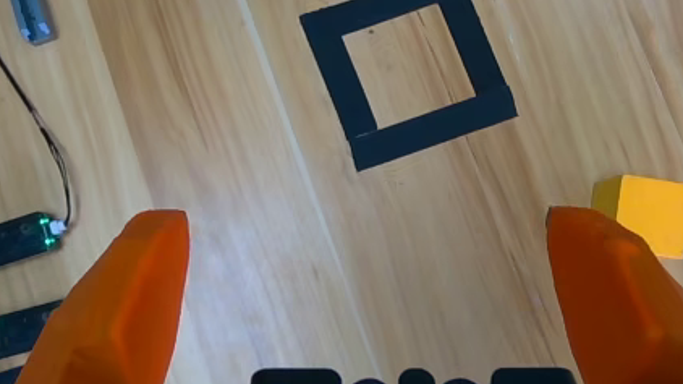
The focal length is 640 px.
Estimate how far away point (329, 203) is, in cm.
37.3
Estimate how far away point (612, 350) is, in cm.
11.8
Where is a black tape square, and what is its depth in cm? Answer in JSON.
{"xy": [374, 145], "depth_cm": 37.7}
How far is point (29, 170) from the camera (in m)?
0.373
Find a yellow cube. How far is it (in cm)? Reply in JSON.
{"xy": [653, 206], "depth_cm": 33.4}
